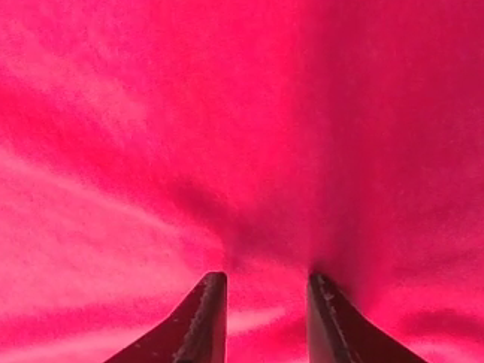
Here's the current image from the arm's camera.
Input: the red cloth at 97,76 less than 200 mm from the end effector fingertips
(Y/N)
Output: Y
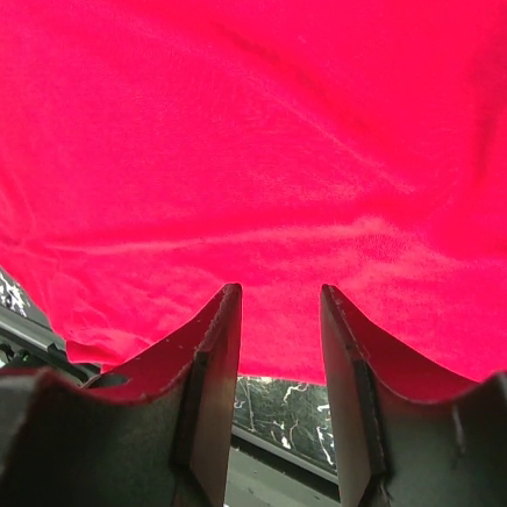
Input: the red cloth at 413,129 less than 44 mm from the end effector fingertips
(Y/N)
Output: N
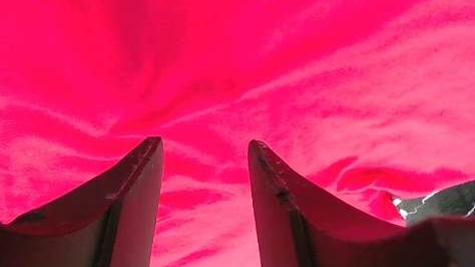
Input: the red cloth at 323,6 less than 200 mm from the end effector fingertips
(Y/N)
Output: Y
